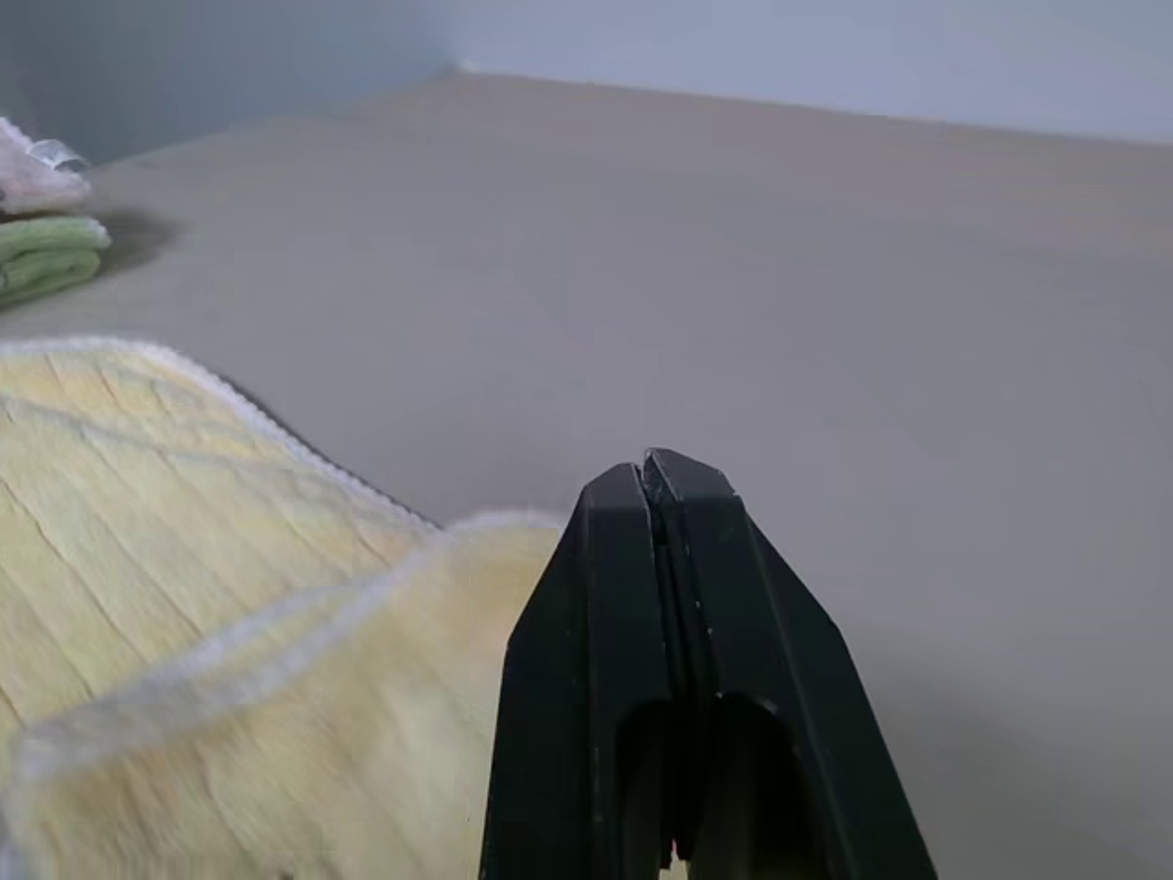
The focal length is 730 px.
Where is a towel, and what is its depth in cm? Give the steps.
Pixel: (46, 252)
Edge pixels: (54, 217), (54, 290)
Span in pixels = 290 - 217 = 73 px
Real span ≈ 4.1 cm
Depth = focal length · real span / span in pixels = 730 · 4.1 / 73 = 41.0 cm
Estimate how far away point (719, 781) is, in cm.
6.2
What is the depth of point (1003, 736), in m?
0.16
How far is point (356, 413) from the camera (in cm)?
28.7
